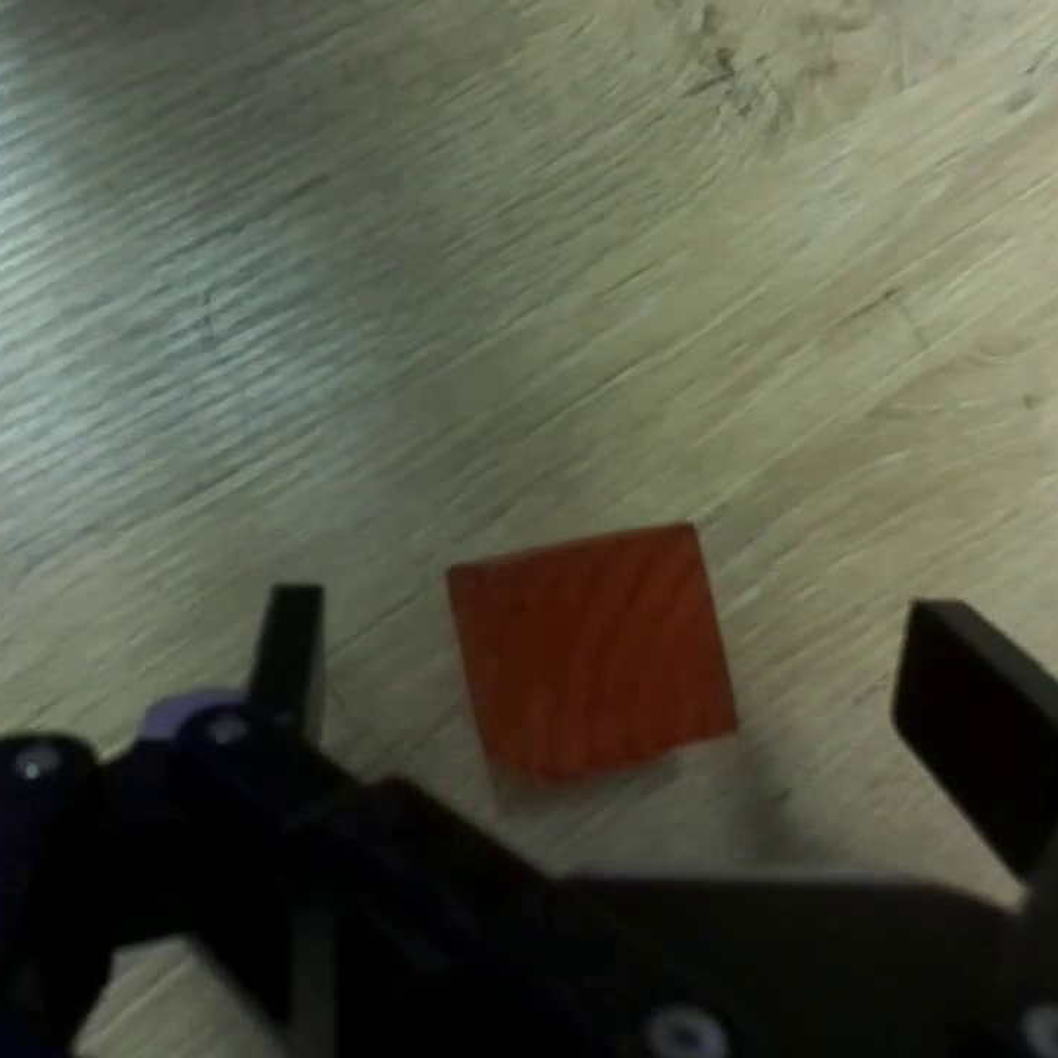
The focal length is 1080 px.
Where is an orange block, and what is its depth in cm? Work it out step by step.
Position in the image: (587, 622)
Edge pixels: (468, 683), (717, 630)
Size in pixels = √((717 - 468)² + (683 - 630)²) = 255 px
Real size ≈ 4.7 cm
Depth = focal length · real size / size in pixels = 1080 · 4.7 / 255 = 19.9 cm
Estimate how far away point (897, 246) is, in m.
0.24
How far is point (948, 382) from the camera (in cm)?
24.5
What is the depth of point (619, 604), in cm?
19.8
